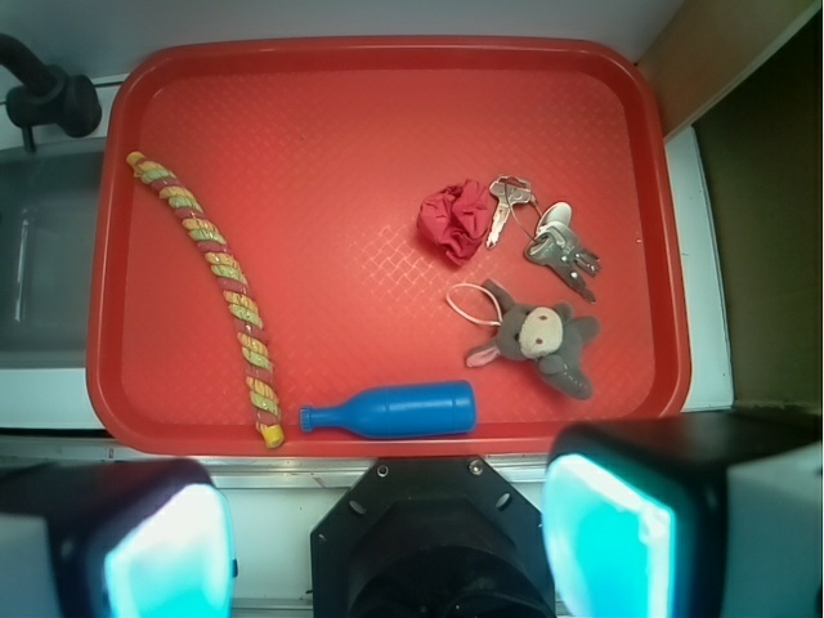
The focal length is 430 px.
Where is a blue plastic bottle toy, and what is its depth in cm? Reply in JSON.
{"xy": [393, 408], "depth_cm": 25.5}
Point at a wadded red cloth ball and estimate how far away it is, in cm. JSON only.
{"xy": [457, 219], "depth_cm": 25.4}
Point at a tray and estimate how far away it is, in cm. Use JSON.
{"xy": [388, 46], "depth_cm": 30.1}
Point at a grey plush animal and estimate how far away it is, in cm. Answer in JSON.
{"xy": [541, 339], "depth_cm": 26.6}
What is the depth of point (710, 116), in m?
0.301
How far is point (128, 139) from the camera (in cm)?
29.6
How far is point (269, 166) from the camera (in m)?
0.299
